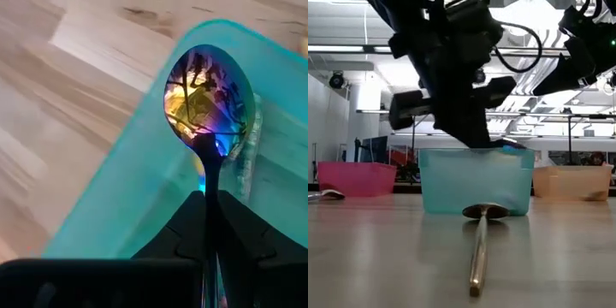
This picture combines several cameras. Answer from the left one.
### In this picture, how far from the camera is the thin iridescent metal spoon at pixel (207, 101) (millimeters)?
I'd estimate 97 mm.

### the camera and the translucent teal plastic bin at pixel (128, 185) more than 100 mm apart?
yes

### Could you estimate how far the spot at (250, 281) is from the camera (millimeters)?
Maybe 59 mm.

